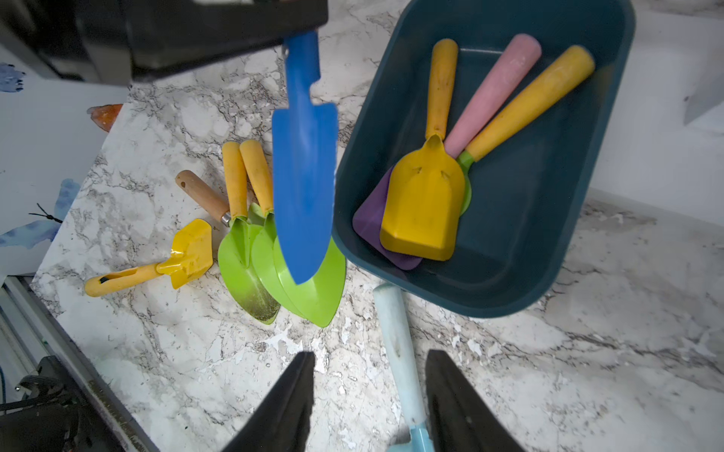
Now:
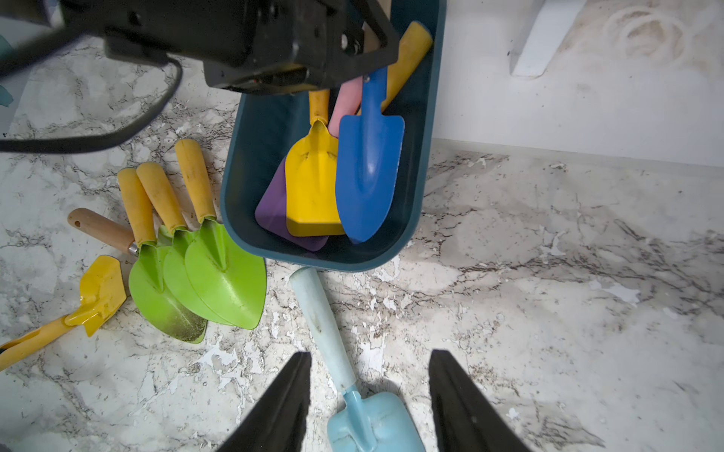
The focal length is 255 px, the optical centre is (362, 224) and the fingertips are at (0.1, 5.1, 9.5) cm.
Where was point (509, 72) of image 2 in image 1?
[683, 122]
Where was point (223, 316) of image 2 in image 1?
[298, 307]
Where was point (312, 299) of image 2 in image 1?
[395, 320]
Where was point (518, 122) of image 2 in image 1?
[685, 185]
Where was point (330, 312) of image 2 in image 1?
[409, 337]
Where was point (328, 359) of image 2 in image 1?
[401, 386]
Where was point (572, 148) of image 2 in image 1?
out of view
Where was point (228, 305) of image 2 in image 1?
[306, 298]
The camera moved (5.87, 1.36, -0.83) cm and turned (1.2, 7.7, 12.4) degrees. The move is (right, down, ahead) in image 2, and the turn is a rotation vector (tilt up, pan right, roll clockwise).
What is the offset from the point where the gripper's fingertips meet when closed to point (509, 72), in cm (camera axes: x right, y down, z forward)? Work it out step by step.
Match in image 1: (683, 122)
Lens distortion: small
With the camera's turn undone = (683, 122) rotated by (-1.2, -7.7, -12.4) degrees = (581, 87)
Shift in x = 581 - 509 = 72 px
Pixels from centre = 581 - 362 = 219 px
Depth = (focal length * move right - pixels from centre * move ahead) / shift = (255 * 5.87 - 219 * (-0.83)) / 72 = (1496.85 - (-181.77)) / 72 = 1678.62 / 72 = 23.3 cm
Right of the camera ~ 13.4 cm
Down from the camera ~ -13.0 cm
Offset = (right, down, depth) - fingertips = (13.4, -13.0, 23.3) - (0.1, 5.1, 9.5) = (13.3, -18.1, 13.8) cm
Between the fingers? no
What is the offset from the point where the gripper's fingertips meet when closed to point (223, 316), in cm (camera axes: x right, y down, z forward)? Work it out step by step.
Match in image 1: (298, 307)
Lens distortion: small
With the camera's turn undone = (298, 307) rotated by (-1.2, -7.7, -12.4) degrees = (281, 333)
Shift in x = 281 - 223 = 58 px
Pixels from centre = 281 - 362 = -81 px
Depth = (focal length * move right - pixels from centre * move ahead) / shift = (255 * 5.87 - (-81) * (-0.83)) / 58 = (1496.85 - 67.23) / 58 = 1429.62 / 58 = 24.6 cm
Right of the camera ~ -13.5 cm
Down from the camera ~ 8.4 cm
Offset = (right, down, depth) - fingertips = (-13.5, 8.4, 24.6) - (0.1, 5.1, 9.5) = (-13.6, 3.3, 15.1) cm
Between the fingers? no
